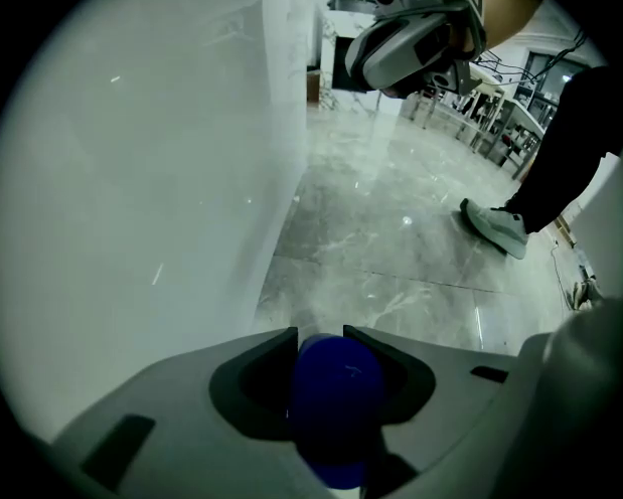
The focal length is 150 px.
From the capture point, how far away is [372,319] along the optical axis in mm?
227

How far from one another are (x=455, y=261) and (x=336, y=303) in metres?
0.308

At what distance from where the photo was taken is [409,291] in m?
0.249

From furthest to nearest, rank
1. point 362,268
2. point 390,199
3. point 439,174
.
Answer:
point 439,174, point 390,199, point 362,268

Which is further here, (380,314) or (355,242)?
(355,242)

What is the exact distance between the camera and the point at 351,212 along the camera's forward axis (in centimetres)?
34.0

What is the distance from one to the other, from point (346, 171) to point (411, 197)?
20.7 centimetres

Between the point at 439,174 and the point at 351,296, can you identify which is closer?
the point at 351,296

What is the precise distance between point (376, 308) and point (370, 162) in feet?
1.576

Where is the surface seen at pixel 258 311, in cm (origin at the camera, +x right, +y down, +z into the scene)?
(-8.9, 10.3, 23.6)

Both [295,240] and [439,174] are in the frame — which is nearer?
[295,240]

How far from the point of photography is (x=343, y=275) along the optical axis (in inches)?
10.45

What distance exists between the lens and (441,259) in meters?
0.281

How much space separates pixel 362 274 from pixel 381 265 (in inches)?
1.79

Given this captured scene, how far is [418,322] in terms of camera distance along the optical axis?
220mm

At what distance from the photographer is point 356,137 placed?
0.604 metres

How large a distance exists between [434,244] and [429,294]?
0.128 m

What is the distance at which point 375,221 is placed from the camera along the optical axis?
32.8 cm

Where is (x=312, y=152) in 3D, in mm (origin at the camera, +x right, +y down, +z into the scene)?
(3, -347, 489)

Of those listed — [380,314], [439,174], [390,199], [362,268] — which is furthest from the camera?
[439,174]

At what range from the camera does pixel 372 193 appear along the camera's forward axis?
37.9 centimetres

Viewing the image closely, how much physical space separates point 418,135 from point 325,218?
1152 millimetres

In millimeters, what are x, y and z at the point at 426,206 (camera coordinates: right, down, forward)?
(328, -124, 365)
